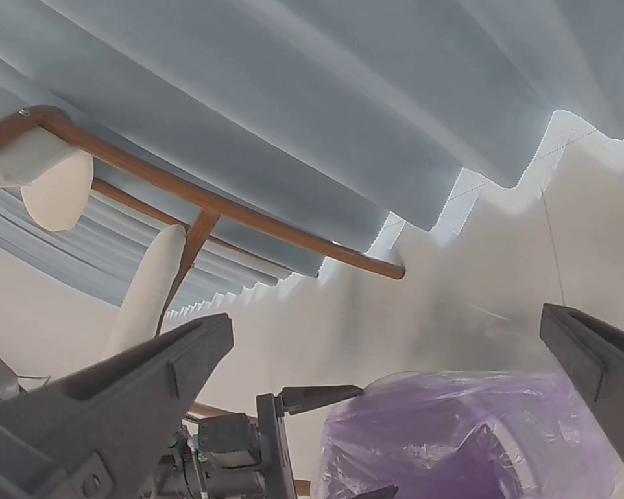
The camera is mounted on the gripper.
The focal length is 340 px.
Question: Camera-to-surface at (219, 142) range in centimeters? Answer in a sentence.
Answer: The surface at (219, 142) is at a depth of 57.9 centimeters.

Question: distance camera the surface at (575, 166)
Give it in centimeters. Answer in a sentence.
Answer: The surface at (575, 166) appears at a camera distance of 40.0 centimeters.

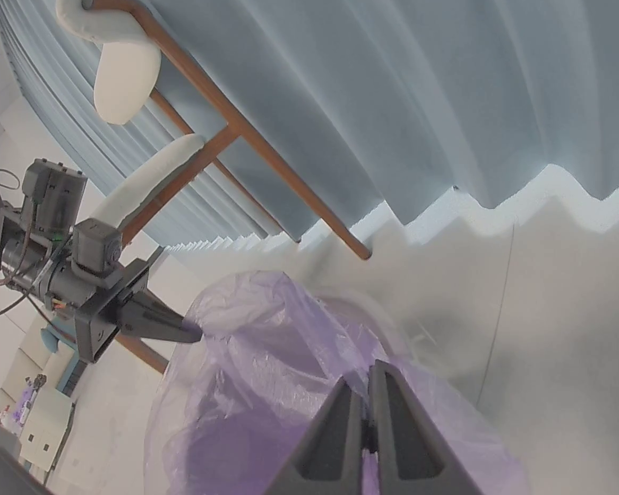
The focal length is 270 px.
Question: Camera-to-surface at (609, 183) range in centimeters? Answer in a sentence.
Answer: The surface at (609, 183) is at a depth of 23.4 centimeters.

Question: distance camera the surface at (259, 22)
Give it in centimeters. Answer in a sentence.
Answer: The surface at (259, 22) appears at a camera distance of 35.1 centimeters.

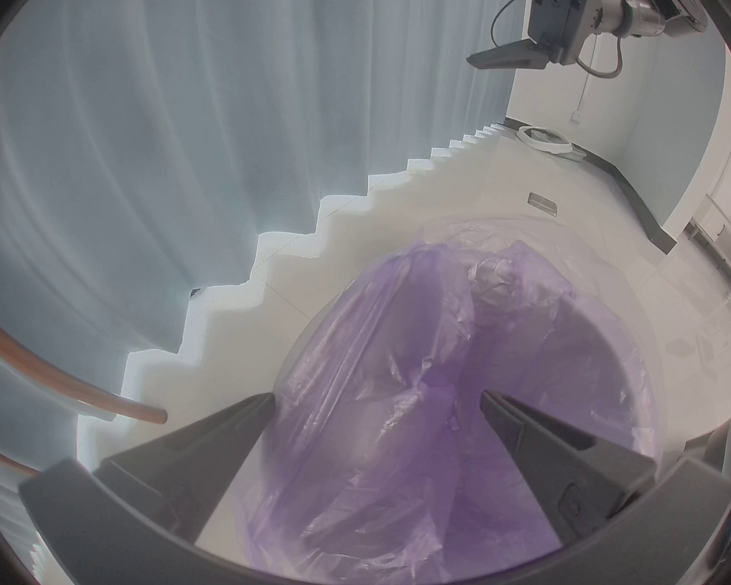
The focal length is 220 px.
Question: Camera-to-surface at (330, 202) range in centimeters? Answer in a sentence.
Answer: The surface at (330, 202) is at a depth of 62.1 centimeters.

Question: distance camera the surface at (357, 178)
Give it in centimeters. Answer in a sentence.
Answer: The surface at (357, 178) appears at a camera distance of 55.0 centimeters.

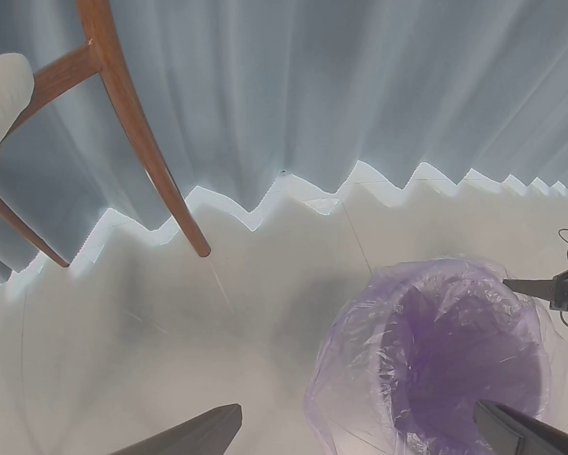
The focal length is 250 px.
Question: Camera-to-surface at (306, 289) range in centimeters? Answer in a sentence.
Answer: The surface at (306, 289) is at a depth of 46.8 centimeters.

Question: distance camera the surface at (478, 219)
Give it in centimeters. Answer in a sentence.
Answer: The surface at (478, 219) appears at a camera distance of 57.9 centimeters.

